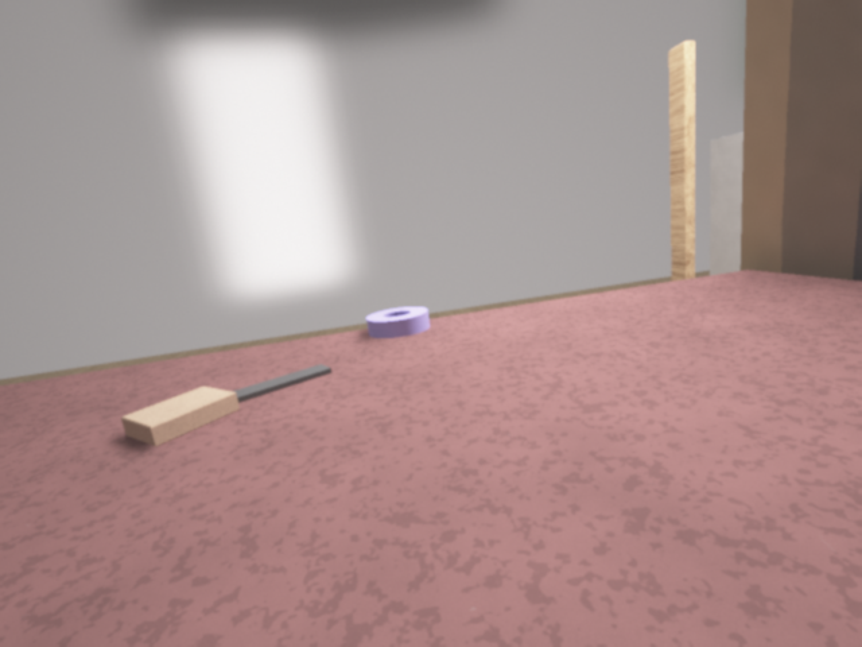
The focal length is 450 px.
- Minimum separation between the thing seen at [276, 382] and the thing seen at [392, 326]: 9.8 cm
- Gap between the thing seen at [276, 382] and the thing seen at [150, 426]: 0.5 cm
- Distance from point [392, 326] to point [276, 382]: 14.8 cm
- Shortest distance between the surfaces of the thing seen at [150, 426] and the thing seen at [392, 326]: 18.6 cm
